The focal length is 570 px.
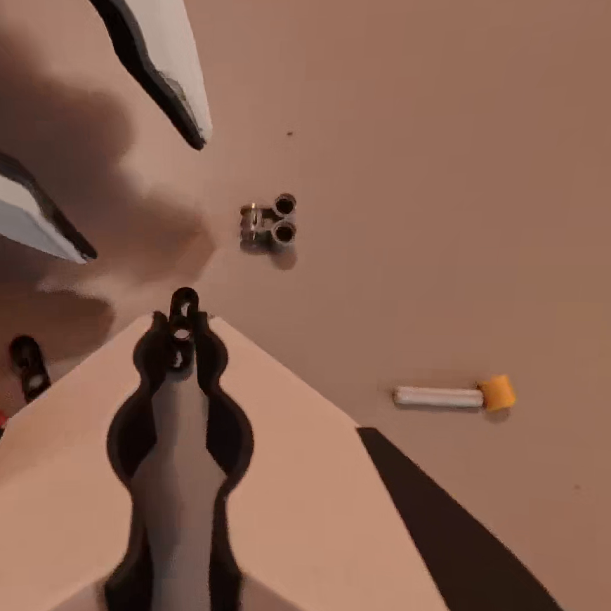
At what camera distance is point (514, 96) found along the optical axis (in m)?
0.199

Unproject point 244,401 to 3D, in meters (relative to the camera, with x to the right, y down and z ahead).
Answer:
(-0.012, 0.018, 0.100)

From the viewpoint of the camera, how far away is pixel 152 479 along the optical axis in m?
0.139

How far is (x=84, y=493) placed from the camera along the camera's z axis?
73mm

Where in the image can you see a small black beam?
[183, 319]

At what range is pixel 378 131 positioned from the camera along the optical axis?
0.185 metres

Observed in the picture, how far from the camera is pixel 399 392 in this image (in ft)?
0.519

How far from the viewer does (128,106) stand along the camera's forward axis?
167 millimetres

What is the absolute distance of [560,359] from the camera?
177 millimetres

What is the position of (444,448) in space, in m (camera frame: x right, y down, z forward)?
(0.035, 0.040, 0.161)

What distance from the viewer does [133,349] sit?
0.109 metres
